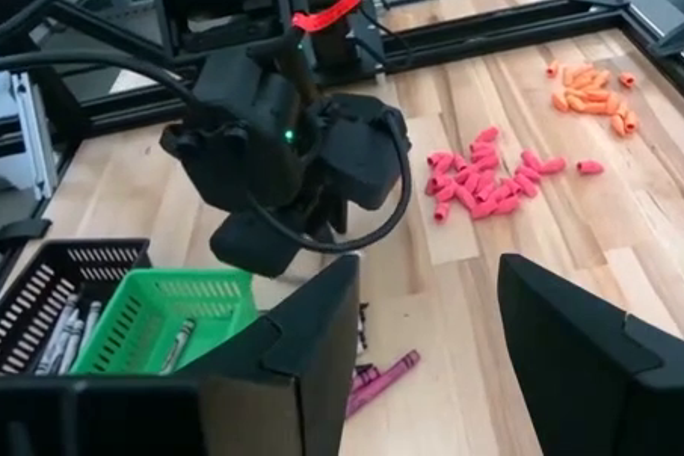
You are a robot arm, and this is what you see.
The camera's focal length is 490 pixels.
Is 'go right' good advice for getting the gripper to the grey-white crayon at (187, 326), judging by the camera view?

no

After a vertical flip (top swapped with bottom), which half of the image would the grey-white crayon be in, right or left?

left

